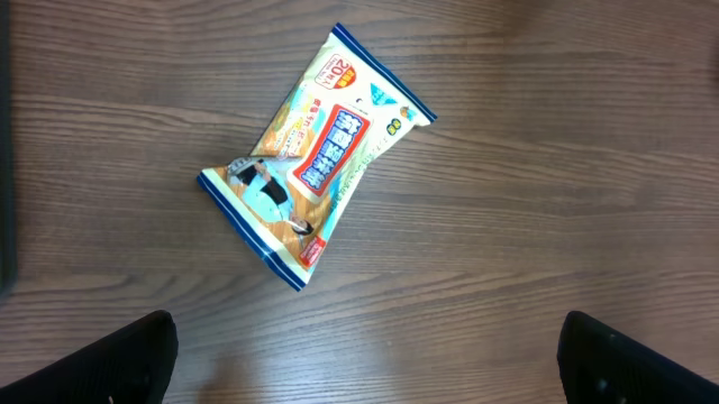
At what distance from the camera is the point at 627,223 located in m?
0.48

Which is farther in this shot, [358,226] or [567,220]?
[567,220]

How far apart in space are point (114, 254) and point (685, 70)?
72.8 cm

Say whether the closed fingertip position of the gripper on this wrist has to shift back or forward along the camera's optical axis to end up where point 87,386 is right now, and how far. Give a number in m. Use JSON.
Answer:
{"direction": "back", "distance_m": 0.027}

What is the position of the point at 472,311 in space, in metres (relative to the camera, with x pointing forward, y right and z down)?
(0.438, 0.134, 0.130)

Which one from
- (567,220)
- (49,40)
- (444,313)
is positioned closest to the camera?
(49,40)

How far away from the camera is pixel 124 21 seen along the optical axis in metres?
0.33

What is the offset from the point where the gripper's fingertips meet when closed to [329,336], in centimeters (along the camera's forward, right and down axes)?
(30.4, -3.3, 11.2)

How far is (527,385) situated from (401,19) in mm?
472

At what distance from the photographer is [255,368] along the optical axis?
383 millimetres

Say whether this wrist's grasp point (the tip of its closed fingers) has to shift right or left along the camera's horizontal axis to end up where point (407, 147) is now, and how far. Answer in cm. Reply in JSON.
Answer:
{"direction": "right", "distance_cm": 5.2}

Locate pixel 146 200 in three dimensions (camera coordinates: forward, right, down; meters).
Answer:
(0.345, -0.204, -0.003)

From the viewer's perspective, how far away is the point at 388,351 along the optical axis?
0.42 m

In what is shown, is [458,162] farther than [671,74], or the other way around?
[671,74]

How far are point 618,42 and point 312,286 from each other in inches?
19.16

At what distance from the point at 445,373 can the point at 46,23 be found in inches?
21.08

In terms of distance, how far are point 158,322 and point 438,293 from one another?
372mm

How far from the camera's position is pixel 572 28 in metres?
0.44

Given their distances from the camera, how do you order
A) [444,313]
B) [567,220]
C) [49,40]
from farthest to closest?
[567,220] > [444,313] > [49,40]

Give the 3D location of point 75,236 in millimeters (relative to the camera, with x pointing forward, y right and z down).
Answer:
(334, -263, 30)

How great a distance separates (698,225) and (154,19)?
2.381 ft

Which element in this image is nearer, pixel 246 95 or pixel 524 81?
pixel 246 95

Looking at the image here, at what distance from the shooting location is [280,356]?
15.27 inches

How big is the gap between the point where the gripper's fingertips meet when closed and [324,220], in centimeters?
24.8

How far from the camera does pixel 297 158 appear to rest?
1.134ft

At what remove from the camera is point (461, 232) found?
426 mm

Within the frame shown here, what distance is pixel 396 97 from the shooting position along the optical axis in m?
0.36
